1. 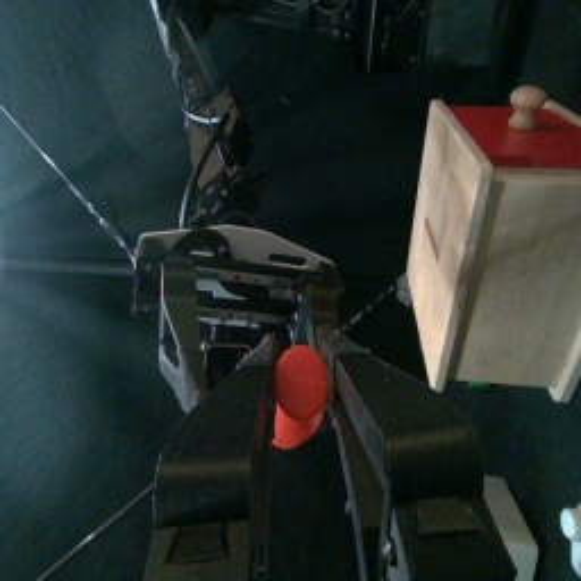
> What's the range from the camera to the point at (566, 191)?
248 millimetres
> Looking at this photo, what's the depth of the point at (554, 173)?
246 millimetres
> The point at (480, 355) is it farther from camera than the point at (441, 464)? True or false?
True
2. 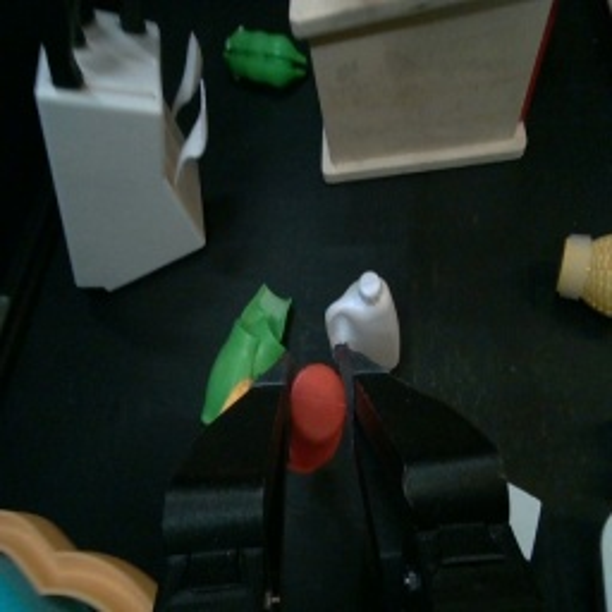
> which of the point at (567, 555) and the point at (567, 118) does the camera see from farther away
The point at (567, 118)
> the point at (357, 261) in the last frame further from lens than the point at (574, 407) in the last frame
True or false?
True
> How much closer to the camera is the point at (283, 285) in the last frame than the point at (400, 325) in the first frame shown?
434 millimetres
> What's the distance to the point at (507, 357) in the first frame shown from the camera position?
309 millimetres
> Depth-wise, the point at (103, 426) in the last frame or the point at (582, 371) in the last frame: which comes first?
The point at (582, 371) in the last frame
